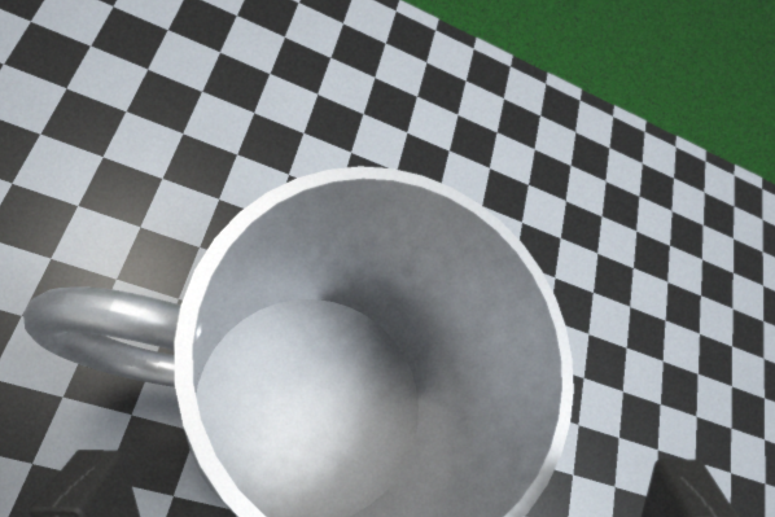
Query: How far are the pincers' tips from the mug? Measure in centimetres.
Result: Right now, the mug is 10.8 cm from the gripper tips.
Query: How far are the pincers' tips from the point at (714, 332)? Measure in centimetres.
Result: Right now, the point at (714, 332) is 24.4 cm from the gripper tips.
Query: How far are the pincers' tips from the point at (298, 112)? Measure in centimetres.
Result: Right now, the point at (298, 112) is 18.6 cm from the gripper tips.
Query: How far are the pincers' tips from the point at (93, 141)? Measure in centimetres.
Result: Right now, the point at (93, 141) is 18.2 cm from the gripper tips.
